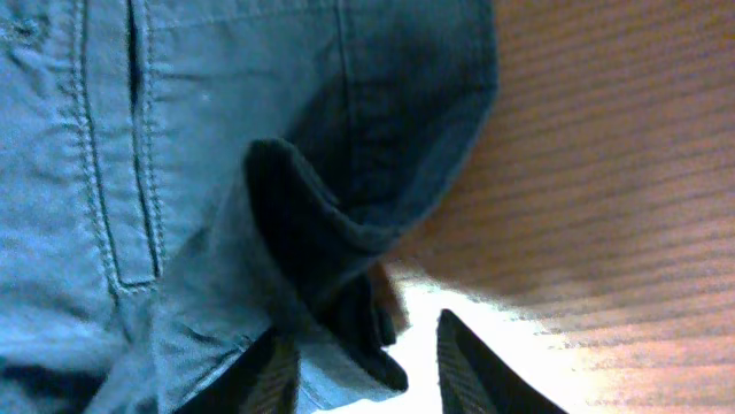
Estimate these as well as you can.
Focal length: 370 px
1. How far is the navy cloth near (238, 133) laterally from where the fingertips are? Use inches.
That's 1.4 inches left.
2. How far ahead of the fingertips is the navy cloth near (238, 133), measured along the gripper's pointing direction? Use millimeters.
Approximately 35 millimeters.
